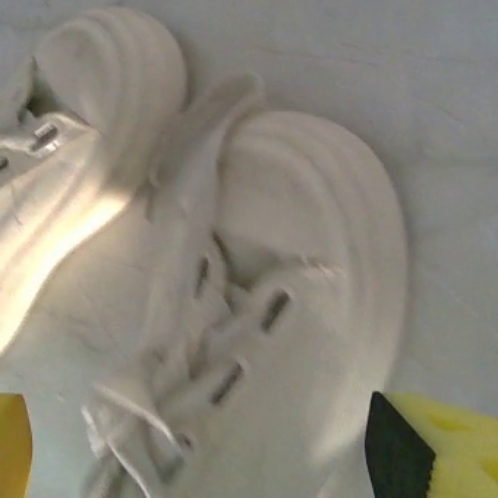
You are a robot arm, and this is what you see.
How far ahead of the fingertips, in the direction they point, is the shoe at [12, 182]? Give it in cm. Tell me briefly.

19.0 cm in the pointing direction.

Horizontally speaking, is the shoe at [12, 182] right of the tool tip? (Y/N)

N

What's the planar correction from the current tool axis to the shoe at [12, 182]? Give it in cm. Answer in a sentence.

Move 8.9 cm to the left and 4.1 cm down.

